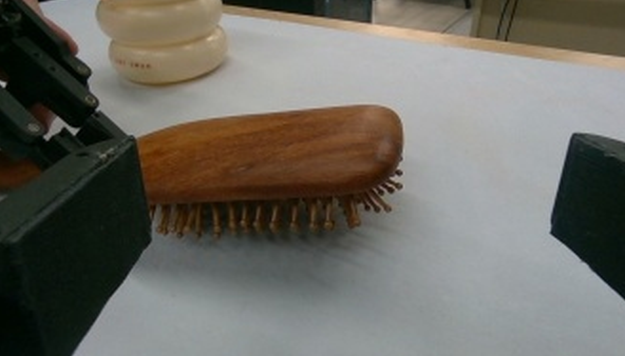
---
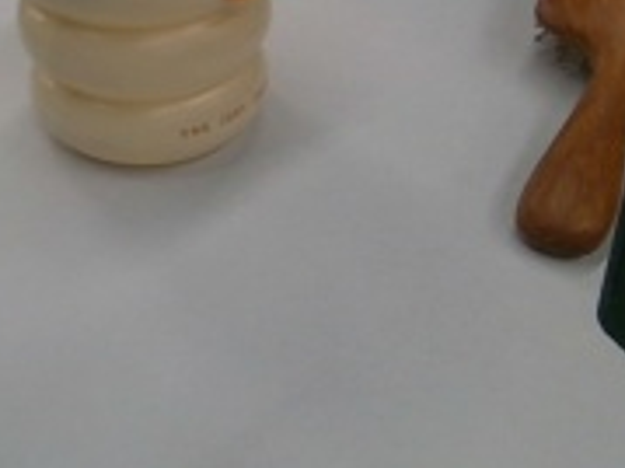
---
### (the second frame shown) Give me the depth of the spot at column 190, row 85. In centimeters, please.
28.3

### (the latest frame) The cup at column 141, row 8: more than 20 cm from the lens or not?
yes

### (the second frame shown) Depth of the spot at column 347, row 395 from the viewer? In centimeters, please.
24.4

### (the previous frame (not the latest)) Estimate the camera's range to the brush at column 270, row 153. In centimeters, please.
17.1

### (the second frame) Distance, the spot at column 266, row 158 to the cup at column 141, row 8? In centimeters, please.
9.1

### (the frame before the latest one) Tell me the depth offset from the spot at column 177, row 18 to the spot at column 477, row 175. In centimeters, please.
-9.2

